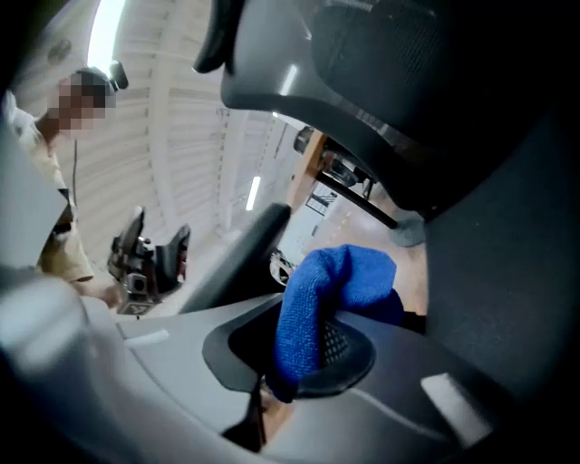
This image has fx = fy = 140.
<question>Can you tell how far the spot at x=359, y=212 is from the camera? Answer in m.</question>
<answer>Around 1.93 m</answer>
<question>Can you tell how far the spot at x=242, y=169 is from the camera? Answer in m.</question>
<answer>Around 3.89 m</answer>
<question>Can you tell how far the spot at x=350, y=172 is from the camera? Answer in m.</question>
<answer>Around 1.45 m</answer>
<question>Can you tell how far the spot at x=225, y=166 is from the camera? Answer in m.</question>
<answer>Around 2.93 m</answer>
